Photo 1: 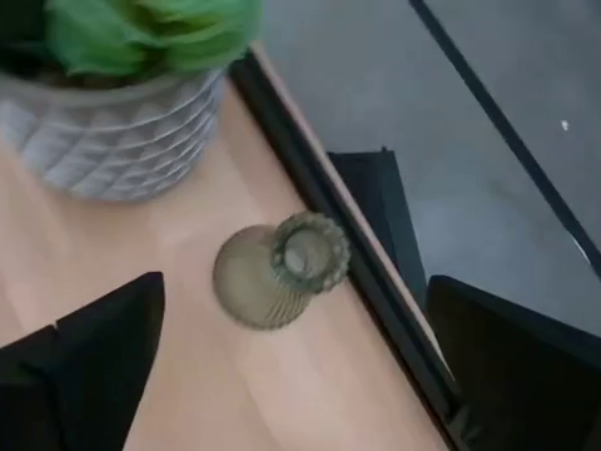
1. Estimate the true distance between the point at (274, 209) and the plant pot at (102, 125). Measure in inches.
5.8 inches
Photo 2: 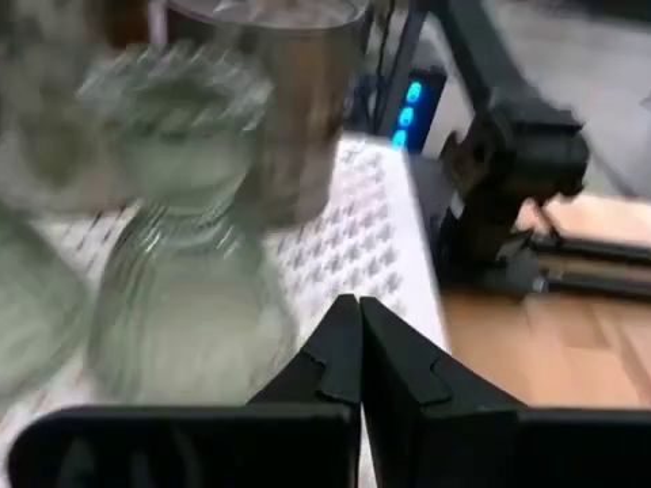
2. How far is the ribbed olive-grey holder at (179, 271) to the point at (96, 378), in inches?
1.8 inches
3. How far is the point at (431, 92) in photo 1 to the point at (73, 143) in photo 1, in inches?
61.4 inches
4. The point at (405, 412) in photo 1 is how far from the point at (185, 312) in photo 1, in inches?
6.3 inches
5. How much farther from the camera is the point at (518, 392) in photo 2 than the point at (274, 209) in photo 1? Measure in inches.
1.9 inches
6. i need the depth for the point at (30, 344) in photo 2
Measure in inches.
5.2 inches
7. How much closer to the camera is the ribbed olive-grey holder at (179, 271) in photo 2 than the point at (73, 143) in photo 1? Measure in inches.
1.6 inches
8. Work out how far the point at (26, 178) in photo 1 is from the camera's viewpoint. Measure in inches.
9.2 inches
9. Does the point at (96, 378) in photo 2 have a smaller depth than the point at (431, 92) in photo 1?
yep
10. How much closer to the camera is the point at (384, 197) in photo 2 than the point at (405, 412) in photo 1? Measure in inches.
2.1 inches
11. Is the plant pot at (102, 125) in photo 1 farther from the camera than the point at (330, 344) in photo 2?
yep
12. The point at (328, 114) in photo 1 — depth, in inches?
54.1 inches
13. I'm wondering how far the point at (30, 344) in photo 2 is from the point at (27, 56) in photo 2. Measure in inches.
3.6 inches
